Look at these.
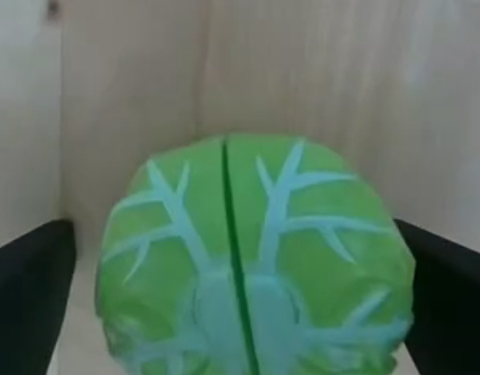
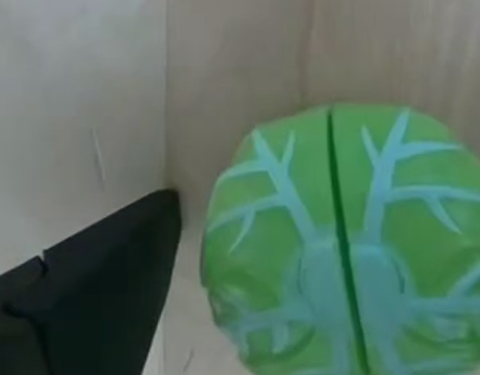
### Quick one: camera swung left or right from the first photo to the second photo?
Left

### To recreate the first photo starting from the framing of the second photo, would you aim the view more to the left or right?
Right

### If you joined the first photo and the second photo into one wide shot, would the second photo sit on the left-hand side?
Yes

